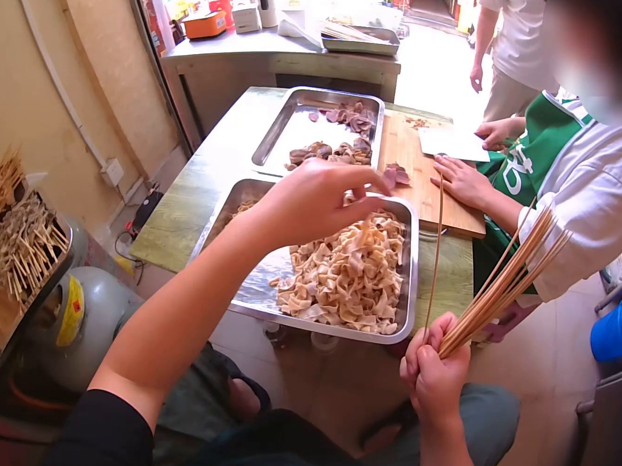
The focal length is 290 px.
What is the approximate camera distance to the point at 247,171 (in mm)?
570

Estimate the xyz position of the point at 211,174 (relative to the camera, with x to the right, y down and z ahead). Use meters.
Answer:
(-0.218, -0.127, 0.594)

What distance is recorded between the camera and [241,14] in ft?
2.916

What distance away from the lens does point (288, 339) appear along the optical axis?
0.879 meters

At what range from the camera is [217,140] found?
65.3cm

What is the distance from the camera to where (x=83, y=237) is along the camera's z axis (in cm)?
64.3

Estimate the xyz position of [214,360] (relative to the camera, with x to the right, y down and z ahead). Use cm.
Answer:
(-17.1, 23.7, 46.7)

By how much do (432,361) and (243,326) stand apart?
761 millimetres

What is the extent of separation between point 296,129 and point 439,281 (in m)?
0.484

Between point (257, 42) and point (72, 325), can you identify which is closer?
point (72, 325)

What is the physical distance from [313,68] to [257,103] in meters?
0.266

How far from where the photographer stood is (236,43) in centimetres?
86.9

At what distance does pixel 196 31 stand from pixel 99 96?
474mm

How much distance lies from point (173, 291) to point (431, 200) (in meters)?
0.485

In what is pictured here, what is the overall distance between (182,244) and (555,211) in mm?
673

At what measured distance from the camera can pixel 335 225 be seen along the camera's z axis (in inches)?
11.18

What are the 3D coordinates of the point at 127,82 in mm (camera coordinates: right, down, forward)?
(-707, -583, 834)

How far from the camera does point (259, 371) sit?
86.1 centimetres

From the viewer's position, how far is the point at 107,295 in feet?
1.518
